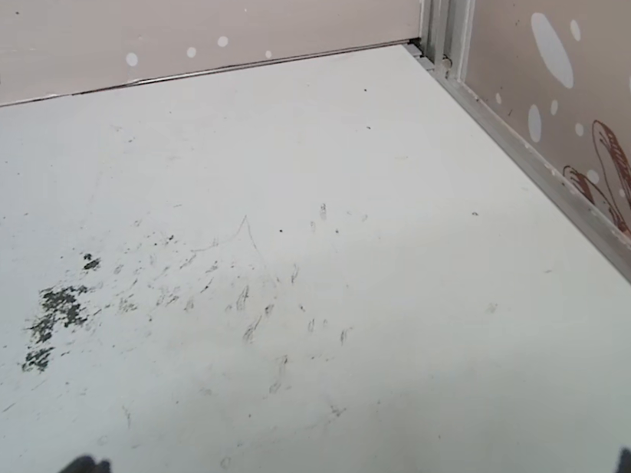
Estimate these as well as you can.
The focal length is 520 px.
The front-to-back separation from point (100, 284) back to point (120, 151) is 8 cm.
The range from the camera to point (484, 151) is 35 cm.
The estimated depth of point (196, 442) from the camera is 22 cm.
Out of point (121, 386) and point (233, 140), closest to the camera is point (121, 386).
